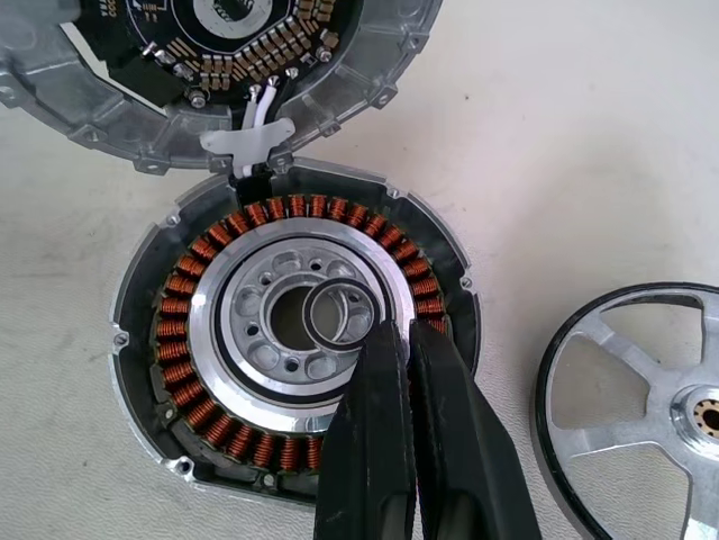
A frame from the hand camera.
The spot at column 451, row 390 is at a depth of 69 mm.
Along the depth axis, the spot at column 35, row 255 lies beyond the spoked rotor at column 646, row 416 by 27 mm.
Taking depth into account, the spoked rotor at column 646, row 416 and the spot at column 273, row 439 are 93 mm apart.
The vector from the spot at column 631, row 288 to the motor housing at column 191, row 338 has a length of 124 mm.
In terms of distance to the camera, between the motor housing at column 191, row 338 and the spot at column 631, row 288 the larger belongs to the spot at column 631, row 288.
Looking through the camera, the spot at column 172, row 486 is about 114 mm away.
